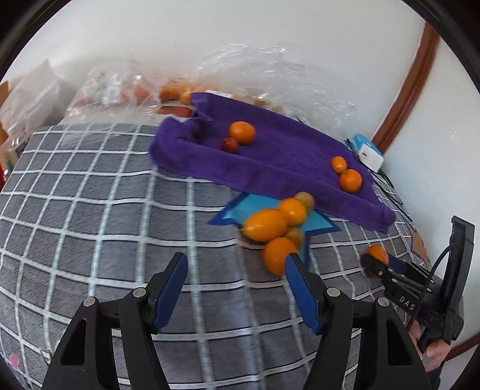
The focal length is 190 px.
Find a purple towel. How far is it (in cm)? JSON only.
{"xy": [289, 156], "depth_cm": 29.1}
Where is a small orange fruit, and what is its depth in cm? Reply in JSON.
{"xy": [279, 248], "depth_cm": 14.8}
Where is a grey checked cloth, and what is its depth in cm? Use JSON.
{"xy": [92, 220], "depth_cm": 13.0}
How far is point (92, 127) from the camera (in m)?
0.190
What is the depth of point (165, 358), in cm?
8.5
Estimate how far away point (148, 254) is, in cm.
13.1
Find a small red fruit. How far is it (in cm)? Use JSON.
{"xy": [229, 144], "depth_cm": 23.1}
